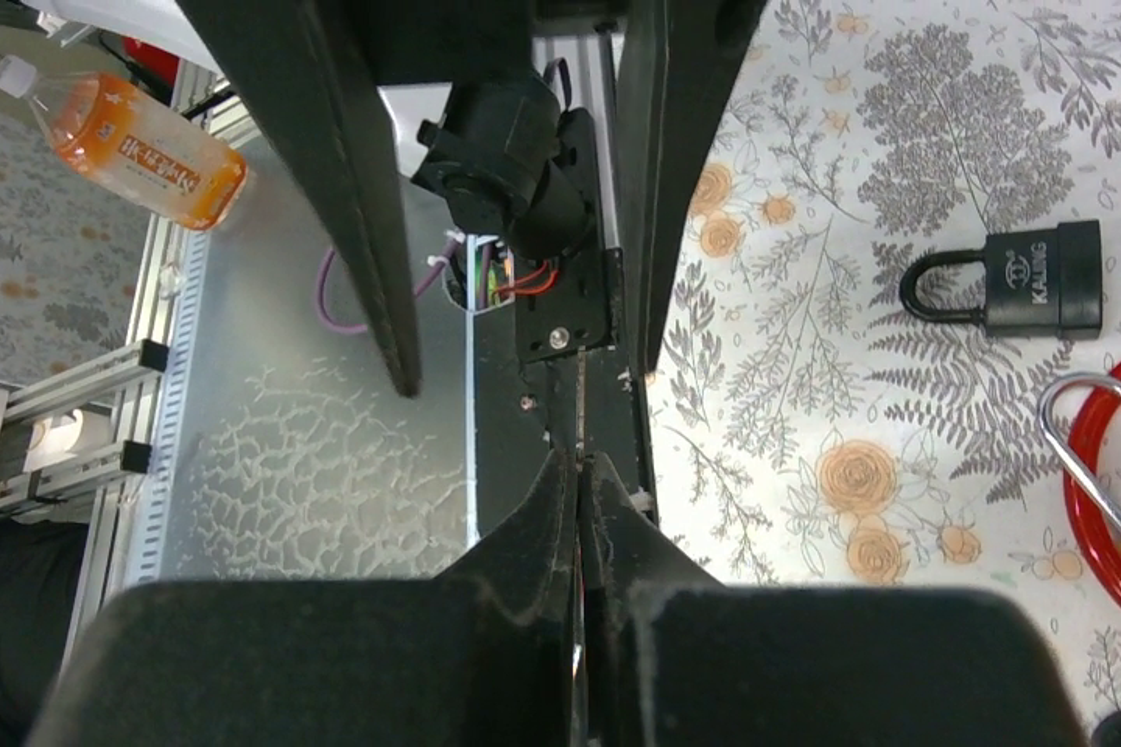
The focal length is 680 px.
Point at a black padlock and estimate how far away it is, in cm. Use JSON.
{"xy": [1039, 263], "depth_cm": 32.4}
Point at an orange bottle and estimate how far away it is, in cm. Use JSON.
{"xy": [126, 143], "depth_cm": 60.9}
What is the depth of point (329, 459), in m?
0.534
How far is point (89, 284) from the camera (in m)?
1.865
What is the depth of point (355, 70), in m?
0.125
